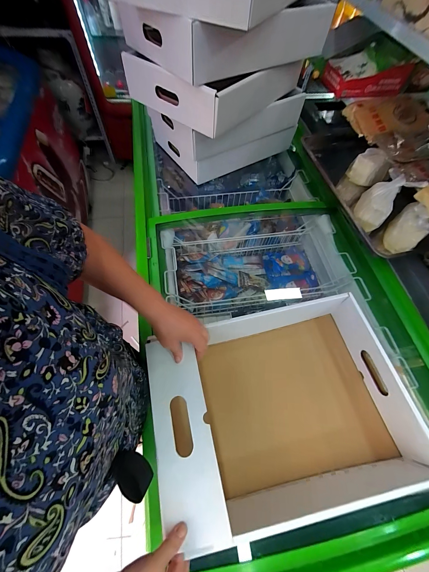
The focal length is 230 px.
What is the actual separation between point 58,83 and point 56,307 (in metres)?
2.115

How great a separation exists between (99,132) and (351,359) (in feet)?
7.350

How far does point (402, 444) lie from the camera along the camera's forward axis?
0.449 meters

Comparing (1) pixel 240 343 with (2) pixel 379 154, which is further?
(2) pixel 379 154

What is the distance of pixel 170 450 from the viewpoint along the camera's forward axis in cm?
38.6

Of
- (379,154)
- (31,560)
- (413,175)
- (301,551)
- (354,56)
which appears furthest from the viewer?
(354,56)

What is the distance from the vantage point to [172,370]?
449mm

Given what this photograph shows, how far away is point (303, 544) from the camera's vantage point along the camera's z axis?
0.420 meters

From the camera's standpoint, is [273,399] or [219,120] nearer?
[273,399]

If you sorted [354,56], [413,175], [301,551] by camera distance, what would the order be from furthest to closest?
[354,56], [413,175], [301,551]

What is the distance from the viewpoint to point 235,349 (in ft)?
1.859

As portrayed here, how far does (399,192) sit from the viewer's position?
2.247 feet

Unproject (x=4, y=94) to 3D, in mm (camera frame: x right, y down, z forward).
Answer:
(-1040, -950, 1121)

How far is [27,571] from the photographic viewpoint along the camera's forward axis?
6.04 inches

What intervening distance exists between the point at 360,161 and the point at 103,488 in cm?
113.6

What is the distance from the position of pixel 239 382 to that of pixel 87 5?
2097 mm

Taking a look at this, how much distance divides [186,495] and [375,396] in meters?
0.426

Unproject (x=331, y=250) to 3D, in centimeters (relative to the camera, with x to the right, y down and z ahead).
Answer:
(43.8, -13.3, 84.8)

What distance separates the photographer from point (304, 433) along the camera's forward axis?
48.2 centimetres

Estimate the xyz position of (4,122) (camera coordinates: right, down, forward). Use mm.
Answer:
(-1022, -794, 1097)

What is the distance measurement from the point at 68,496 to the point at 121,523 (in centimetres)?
122.5

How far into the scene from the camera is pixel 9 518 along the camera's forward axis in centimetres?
15.6
